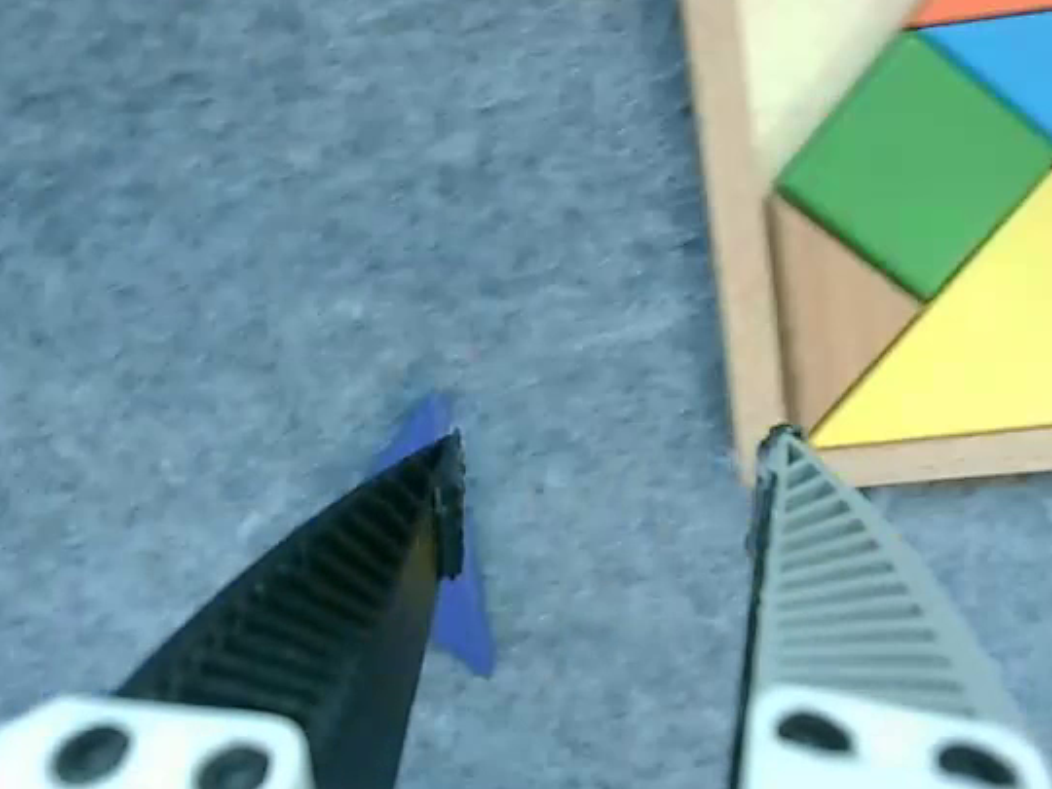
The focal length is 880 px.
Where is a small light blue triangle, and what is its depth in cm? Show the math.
Pixel: (1043, 59)
Opposite edges: (1019, 13), (1032, 122)
Apparent size = √((1032 - 1019)² + (122 - 13)²) = 110 px
Physical size ≈ 1.9 cm
Depth = focal length × physical size / apparent size = 880 × 1.9 / 110 = 15.2 cm
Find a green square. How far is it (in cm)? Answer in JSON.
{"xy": [897, 156], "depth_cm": 15.8}
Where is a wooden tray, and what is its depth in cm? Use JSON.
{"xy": [729, 156], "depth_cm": 16.2}
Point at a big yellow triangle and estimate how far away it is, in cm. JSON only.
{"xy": [984, 334], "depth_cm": 16.3}
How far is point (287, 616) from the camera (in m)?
0.093
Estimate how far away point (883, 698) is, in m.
0.077
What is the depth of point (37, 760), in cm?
7.0
